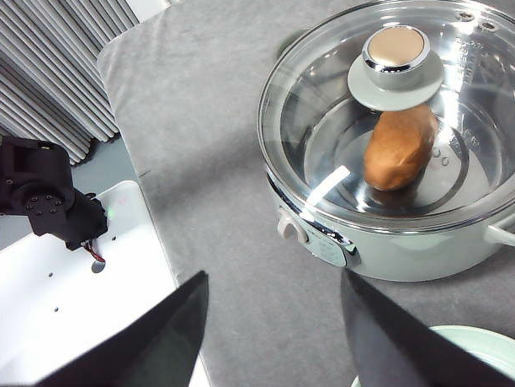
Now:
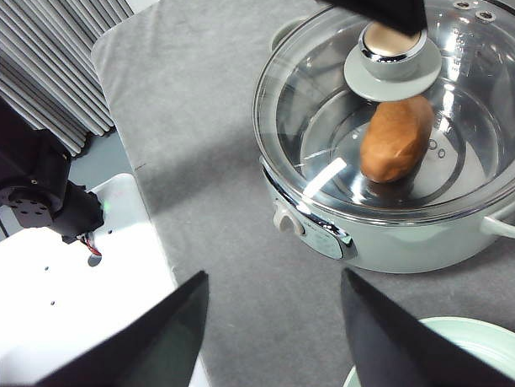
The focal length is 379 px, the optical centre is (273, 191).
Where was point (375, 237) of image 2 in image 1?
[379, 245]
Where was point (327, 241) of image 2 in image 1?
[331, 249]
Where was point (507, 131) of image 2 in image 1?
[510, 140]
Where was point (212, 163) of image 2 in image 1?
[216, 171]
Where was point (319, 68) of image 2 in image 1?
[323, 77]
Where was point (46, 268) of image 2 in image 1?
[50, 275]
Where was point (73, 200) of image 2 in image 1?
[78, 206]
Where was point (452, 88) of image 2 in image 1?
[455, 97]
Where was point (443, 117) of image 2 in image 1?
[447, 126]
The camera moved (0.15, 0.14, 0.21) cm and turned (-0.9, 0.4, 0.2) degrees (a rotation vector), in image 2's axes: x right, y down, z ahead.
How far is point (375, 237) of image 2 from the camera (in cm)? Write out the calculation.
Same point in image 1: (379, 245)
Lens distortion: small
With the camera's turn undone = (379, 245) rotated by (0.9, -0.4, -0.2) degrees = (376, 238)
Shift in x = 376 - 375 = 1 px, too small to triangulate
Depth: about 28.7 cm
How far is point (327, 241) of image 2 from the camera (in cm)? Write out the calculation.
Same point in image 1: (331, 249)
Lens distortion: small
With the camera's turn undone = (331, 249) rotated by (0.9, -0.4, -0.2) degrees = (328, 243)
Shift in y = 243 - 241 = 2 px, too small to triangulate
Depth: about 32.1 cm
